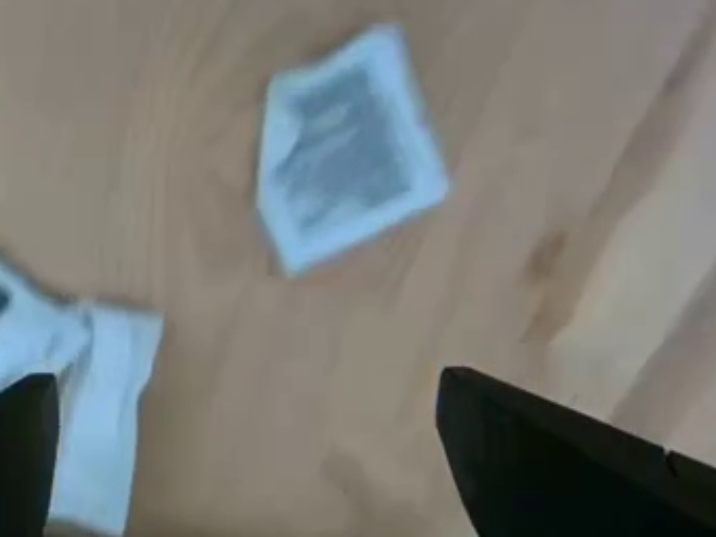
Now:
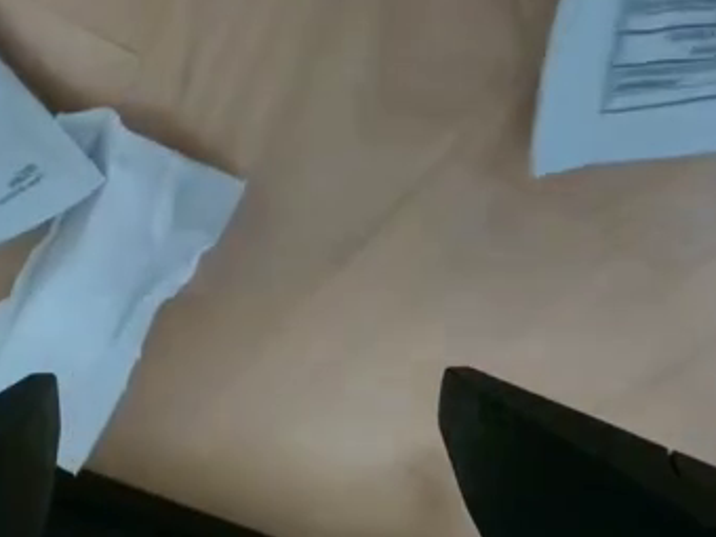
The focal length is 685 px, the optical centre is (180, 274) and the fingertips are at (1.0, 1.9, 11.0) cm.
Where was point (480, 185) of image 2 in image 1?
[269, 287]
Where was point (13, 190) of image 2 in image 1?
[49, 350]
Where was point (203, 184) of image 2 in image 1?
[142, 324]
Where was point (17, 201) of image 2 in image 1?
[53, 355]
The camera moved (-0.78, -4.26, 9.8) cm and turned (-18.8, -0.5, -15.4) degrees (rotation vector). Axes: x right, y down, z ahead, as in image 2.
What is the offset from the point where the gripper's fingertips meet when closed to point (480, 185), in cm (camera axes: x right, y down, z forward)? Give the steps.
Same point in image 1: (269, 287)
Lens distortion: small
Without the rotation = (269, 287) rotated by (18.8, 0.5, 15.4) degrees = (303, 84)
Parallax in x = 303 - 480 = -177 px
Pixels from centre = 303 - 180 = 123 px
Depth = (focal length · move right - pixels from centre · move ahead) / parallax = (685 · (-0.78) - 123 · 9.8) / (-177) = (-534.3 - 1205.4) / (-177) = -1739.7 / (-177) = 9.8 cm
Right of the camera = (x - centre x) · depth / focal length = (480 - 180) · 9.8 / 685 = 4.3 cm
Down from the camera = (y - centre y) · depth / focal length = (185 - 274) · 9.8 / 685 = -1.3 cm
From the fingertips = (right, down, depth) - fingertips = (4.3, -1.3, 9.8) - (1.0, 1.9, 11.0) = (3.3, -3.2, -1.2) cm
Is that point where the fingertips would close? no
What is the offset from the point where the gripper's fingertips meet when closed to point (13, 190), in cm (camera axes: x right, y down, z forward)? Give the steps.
Same point in image 1: (49, 350)
Lens distortion: small
Without the rotation = (49, 350) rotated by (18.8, 0.5, 15.4) degrees = (67, 87)
Parallax in y = 87 - 190 = -103 px
Pixels from centre = 87 - 274 = -187 px
Depth = (focal length · move down - pixels from centre · move ahead) / parallax = (685 · (-4.26) - (-187) · 9.8) / (-103) = (-2918.1 - (-1832.6)) / (-103) = -1085.5 / (-103) = 10.5 cm
Right of the camera = (x - centre x) · depth / focal length = (13 - 180) · 10.5 / 685 = -2.6 cm
Down from the camera = (y - centre y) · depth / focal length = (190 - 274) · 10.5 / 685 = -1.3 cm
From the fingertips = (right, down, depth) - fingertips = (-2.6, -1.3, 10.5) - (1.0, 1.9, 11.0) = (-3.6, -3.2, -0.5) cm
Is that point where the fingertips would close? no
